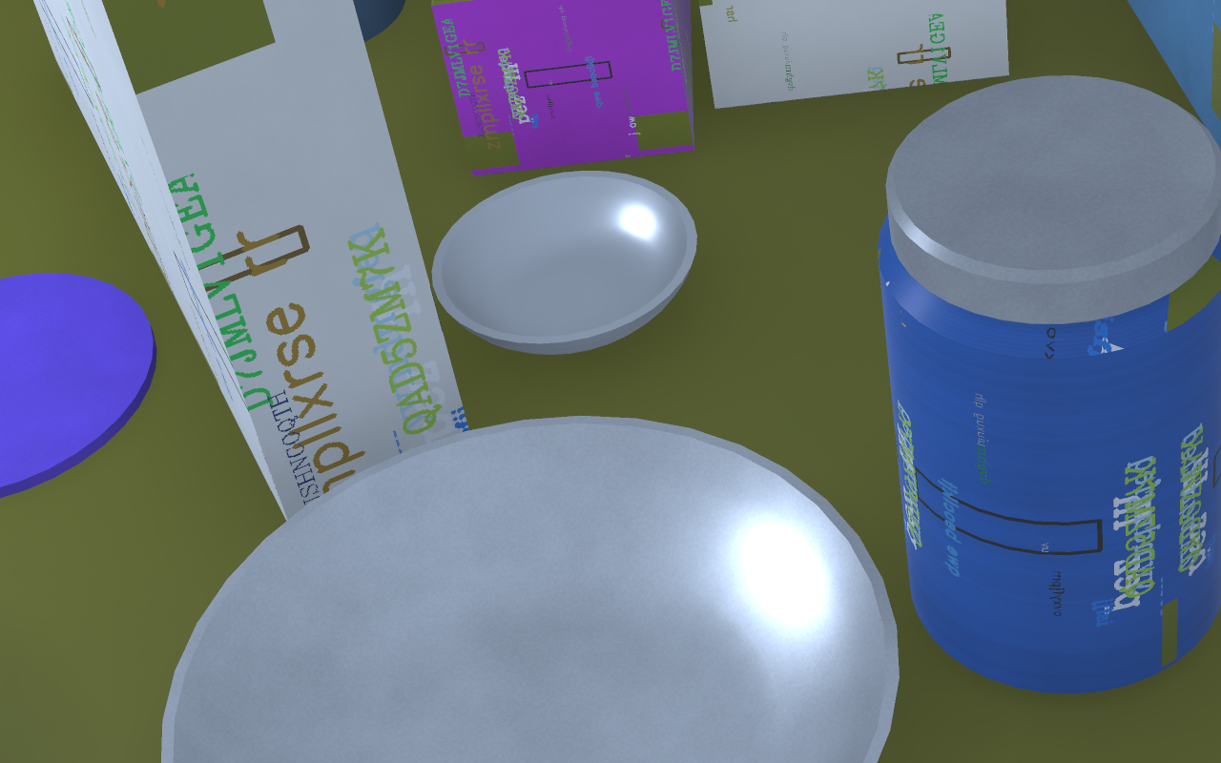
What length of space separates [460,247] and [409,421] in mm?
83

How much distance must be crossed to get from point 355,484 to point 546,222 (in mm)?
141

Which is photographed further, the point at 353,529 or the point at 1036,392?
the point at 353,529

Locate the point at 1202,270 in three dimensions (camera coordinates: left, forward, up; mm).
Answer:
(-126, 486, 24)

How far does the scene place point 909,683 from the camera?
57.0cm

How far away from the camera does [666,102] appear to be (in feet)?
2.40

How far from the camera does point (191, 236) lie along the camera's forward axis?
0.57 m

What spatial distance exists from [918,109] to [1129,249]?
28.1 cm

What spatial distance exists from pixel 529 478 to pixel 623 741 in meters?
0.08

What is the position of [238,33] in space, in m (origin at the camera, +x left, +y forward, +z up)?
(0.089, 0.544, 0.083)

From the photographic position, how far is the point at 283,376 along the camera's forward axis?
0.61m

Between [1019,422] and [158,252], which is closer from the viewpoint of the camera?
[1019,422]

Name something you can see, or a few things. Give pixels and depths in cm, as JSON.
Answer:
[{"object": "jar", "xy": [1058, 379], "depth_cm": 48.3}]

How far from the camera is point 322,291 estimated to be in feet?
1.96

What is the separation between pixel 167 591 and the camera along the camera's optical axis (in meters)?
0.63

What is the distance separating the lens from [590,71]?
724mm

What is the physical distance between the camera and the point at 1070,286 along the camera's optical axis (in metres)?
0.47

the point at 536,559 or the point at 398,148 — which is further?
the point at 398,148
